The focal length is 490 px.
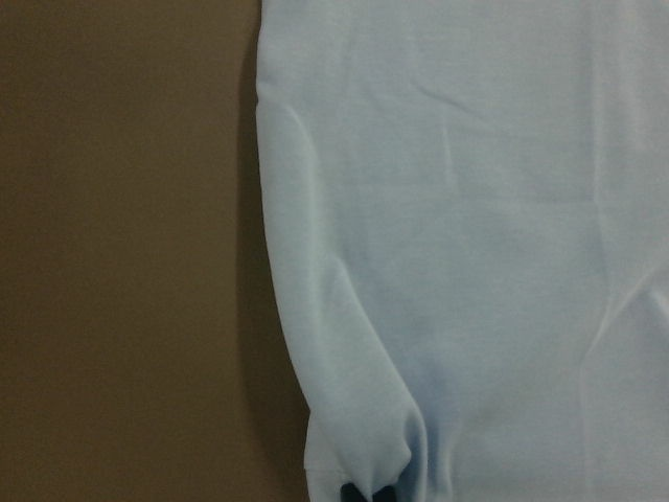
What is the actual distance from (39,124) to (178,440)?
11.4cm

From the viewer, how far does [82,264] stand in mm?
159

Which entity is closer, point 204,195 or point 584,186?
point 204,195

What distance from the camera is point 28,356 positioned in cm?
15.5

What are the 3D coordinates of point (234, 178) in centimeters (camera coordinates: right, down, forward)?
(-3.5, -2.6, 16.8)

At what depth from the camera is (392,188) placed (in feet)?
0.580

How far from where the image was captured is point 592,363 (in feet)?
0.607

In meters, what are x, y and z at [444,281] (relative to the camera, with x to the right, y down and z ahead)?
(0.040, 0.010, 0.178)

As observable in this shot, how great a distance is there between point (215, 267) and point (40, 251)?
56 mm

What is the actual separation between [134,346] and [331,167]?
90mm

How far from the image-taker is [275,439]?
166 millimetres

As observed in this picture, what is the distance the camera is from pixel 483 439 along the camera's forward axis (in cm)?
17.6

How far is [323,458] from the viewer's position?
0.516ft

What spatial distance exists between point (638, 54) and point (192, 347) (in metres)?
0.204

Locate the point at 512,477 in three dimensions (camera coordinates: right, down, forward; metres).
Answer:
(0.065, 0.082, 0.177)

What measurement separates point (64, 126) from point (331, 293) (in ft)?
0.344

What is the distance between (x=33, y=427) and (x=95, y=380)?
23 millimetres

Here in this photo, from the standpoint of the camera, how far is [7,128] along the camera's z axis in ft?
0.518

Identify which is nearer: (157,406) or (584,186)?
(157,406)

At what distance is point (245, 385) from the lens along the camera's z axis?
165mm

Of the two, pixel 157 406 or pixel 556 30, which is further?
pixel 556 30
